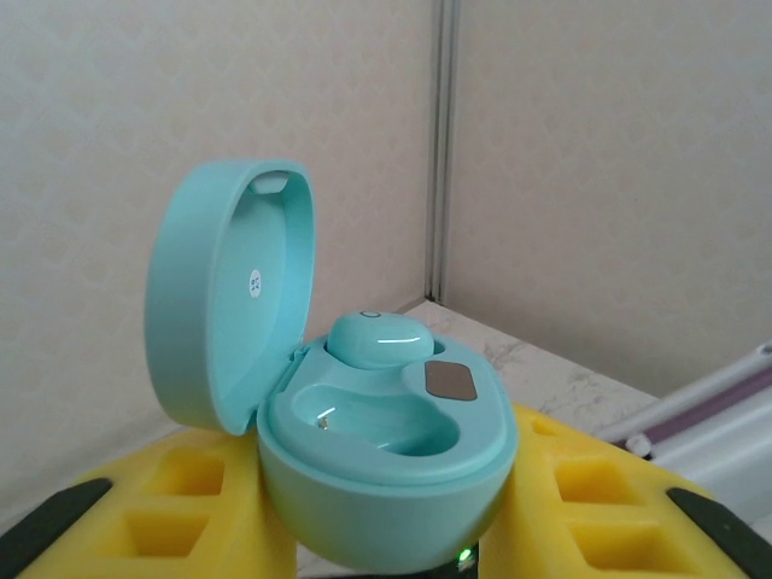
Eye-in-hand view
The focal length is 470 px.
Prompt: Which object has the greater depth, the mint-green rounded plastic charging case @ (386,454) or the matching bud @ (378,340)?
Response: matching bud

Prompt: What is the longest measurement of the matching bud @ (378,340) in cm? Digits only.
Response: 2.1

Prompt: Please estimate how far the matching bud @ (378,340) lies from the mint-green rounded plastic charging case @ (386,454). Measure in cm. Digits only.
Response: 3.2

